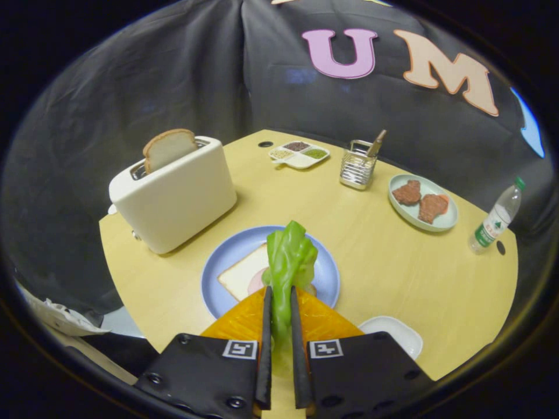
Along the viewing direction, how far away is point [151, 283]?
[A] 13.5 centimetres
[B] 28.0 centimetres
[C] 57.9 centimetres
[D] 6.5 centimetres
[B]
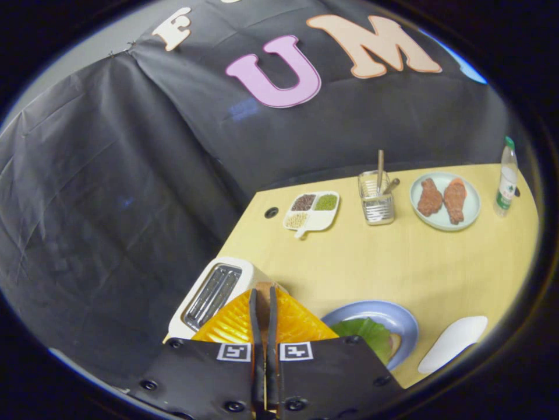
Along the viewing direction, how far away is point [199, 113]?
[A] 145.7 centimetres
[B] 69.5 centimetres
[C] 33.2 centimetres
[B]
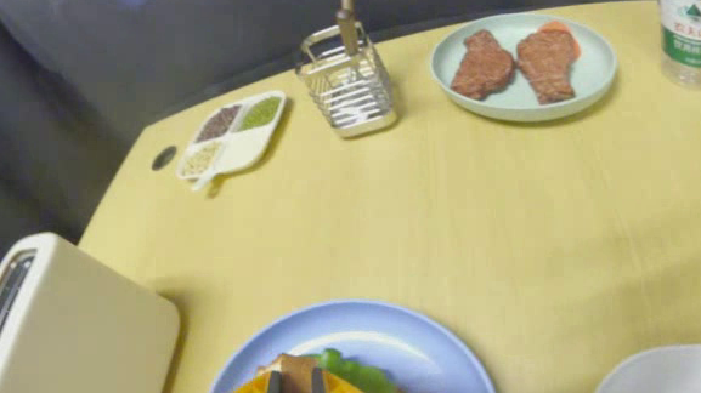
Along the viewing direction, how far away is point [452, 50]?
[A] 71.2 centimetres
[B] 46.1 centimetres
[B]
